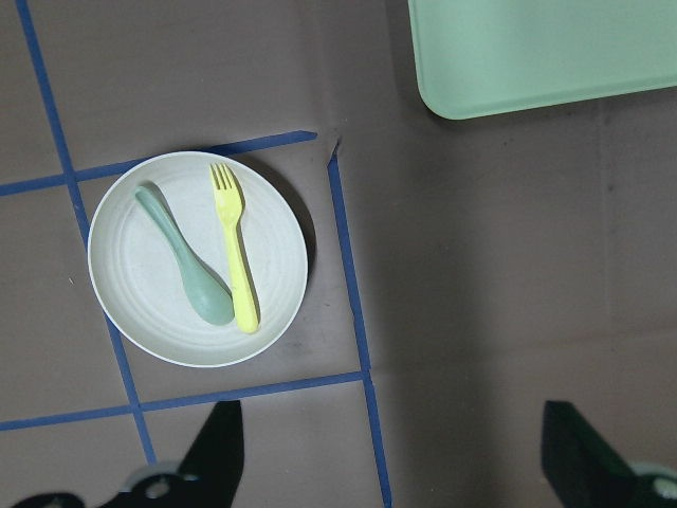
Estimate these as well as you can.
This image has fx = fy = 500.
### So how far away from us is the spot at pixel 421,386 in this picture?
0.501 m

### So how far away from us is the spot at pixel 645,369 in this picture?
0.493 m

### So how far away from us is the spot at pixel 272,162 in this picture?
0.453 m

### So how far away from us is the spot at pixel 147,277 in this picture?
0.478 m

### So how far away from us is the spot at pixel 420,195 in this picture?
0.457 m

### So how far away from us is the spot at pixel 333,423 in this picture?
0.512 m

